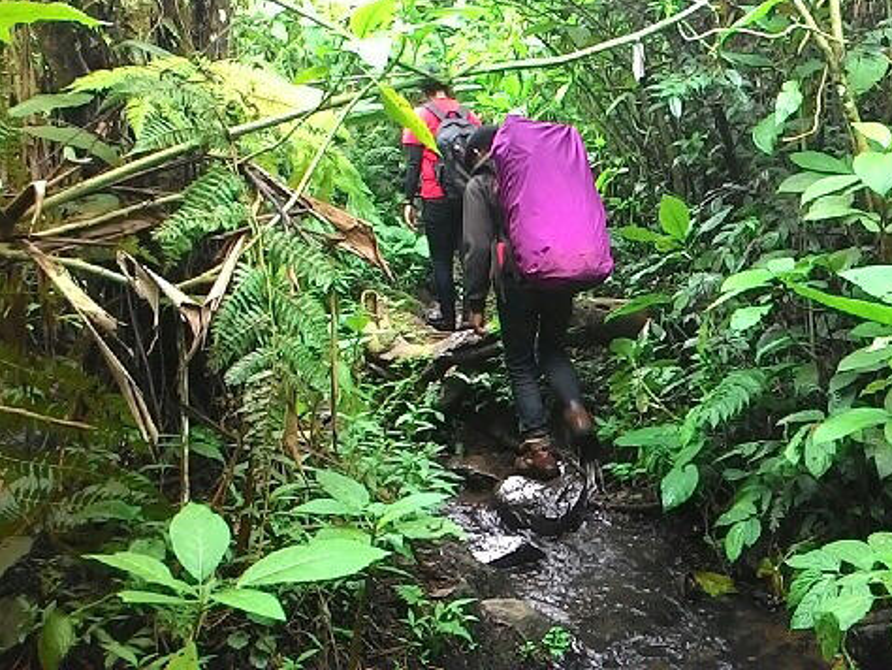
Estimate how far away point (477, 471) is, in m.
5.094
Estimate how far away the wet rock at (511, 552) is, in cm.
422.7
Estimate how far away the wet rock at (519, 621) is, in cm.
347.0
